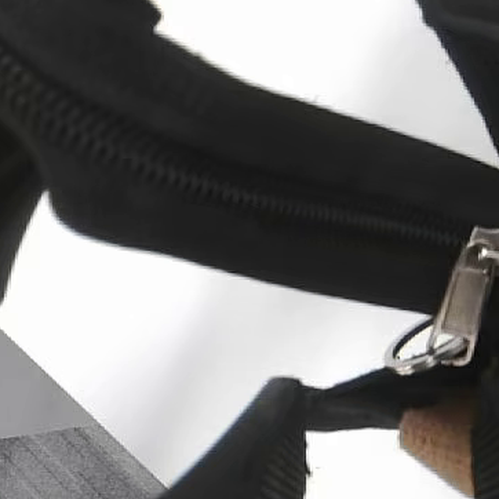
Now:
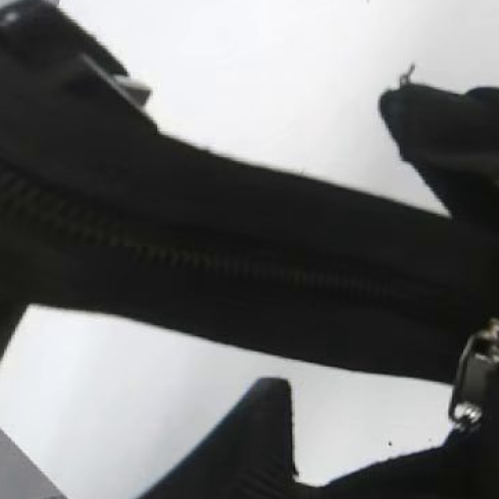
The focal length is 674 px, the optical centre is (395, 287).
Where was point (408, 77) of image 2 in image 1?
out of view
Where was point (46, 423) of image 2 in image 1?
[68, 342]
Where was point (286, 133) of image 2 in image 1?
[296, 55]
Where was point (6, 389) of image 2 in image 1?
[28, 311]
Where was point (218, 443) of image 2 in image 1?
on the gripper
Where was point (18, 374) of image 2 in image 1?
[40, 296]
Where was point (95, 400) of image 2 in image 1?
[116, 318]
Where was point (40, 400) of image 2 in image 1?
[62, 320]
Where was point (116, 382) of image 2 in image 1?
[135, 301]
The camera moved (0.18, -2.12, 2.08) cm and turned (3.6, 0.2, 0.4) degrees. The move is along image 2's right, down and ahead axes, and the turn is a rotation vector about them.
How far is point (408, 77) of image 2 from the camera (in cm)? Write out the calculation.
Match in image 1: out of view, so can't triangulate
Depth ~ 31.2 cm
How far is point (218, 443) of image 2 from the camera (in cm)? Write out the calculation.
Match in image 1: it moves with the camera, so can't triangulate
Depth ~ 9.2 cm
